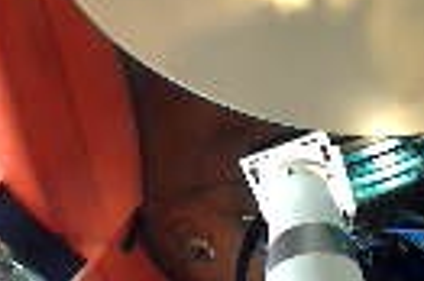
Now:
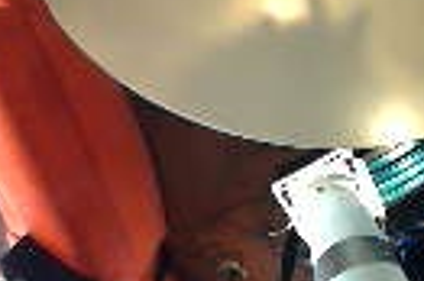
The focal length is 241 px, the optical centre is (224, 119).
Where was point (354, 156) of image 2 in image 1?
[330, 143]
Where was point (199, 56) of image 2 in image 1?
[189, 19]
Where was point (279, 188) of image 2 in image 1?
[248, 165]
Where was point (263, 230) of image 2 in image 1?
[238, 213]
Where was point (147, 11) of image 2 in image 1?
out of view
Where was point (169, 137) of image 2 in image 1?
[158, 107]
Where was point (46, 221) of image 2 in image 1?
[22, 171]
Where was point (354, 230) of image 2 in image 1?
[315, 217]
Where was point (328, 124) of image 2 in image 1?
[308, 108]
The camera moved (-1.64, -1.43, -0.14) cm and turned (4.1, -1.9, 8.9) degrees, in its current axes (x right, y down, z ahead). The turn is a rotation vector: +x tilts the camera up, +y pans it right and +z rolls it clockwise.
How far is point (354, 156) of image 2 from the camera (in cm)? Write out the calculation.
Match in image 1: (330, 143)
Lens distortion: too large to triangulate
Depth by eye ≈ 32.2 cm
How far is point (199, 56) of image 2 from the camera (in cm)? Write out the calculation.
Match in image 1: (189, 19)
Lens distortion: too large to triangulate
Depth by eye ≈ 25.6 cm
